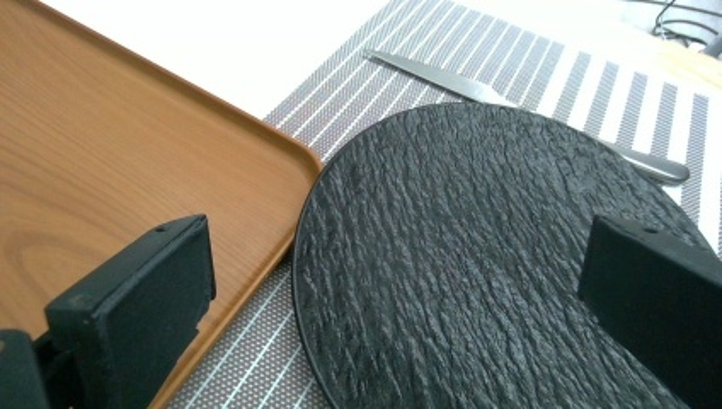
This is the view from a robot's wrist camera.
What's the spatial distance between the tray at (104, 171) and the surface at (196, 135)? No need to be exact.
53 millimetres
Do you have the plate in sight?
yes
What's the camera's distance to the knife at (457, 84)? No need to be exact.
267 millimetres
